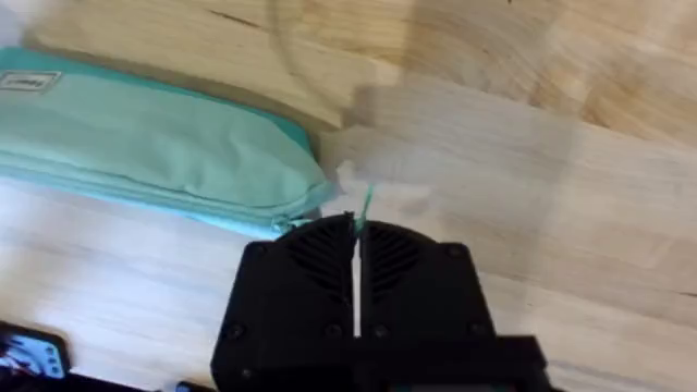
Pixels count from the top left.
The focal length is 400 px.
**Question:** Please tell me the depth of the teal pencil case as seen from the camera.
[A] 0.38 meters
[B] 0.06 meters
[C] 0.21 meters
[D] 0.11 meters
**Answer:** C

